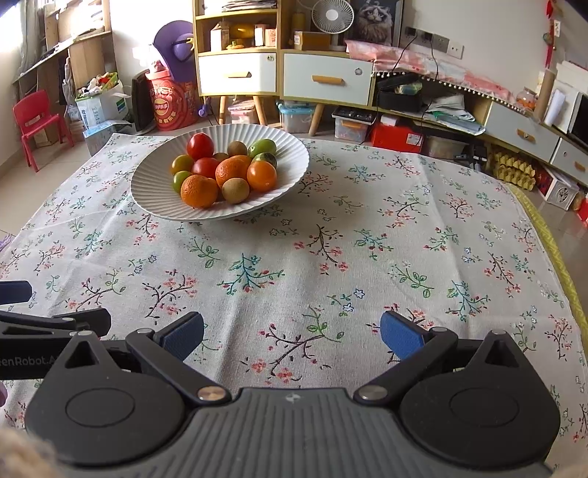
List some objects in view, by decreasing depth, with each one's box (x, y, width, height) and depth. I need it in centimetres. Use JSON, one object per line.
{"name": "red bucket", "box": [146, 69, 54, 62], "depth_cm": 116.9}
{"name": "clear plastic storage box", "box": [278, 103, 36, 30], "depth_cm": 114.7}
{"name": "red box", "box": [370, 115, 53, 38], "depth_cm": 105.9}
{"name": "yellow egg carton", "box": [494, 163, 42, 27], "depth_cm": 100.3}
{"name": "brown kiwi", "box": [227, 140, 21, 17], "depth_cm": 32.3}
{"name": "green fruit", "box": [248, 139, 29, 19], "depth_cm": 31.0}
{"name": "red tomato", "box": [186, 132, 28, 28], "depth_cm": 30.2}
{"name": "red tomato", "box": [192, 157, 28, 22], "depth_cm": 29.1}
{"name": "green fruit", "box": [253, 153, 24, 16], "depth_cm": 28.6}
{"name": "green fruit", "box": [172, 171, 20, 23], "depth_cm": 27.8}
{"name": "white plate", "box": [130, 124, 179, 97], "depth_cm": 27.5}
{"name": "orange fruit", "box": [215, 157, 33, 31], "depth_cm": 27.1}
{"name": "orange fruit", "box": [247, 161, 30, 31], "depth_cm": 26.1}
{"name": "orange fruit", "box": [180, 175, 39, 33], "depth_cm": 24.4}

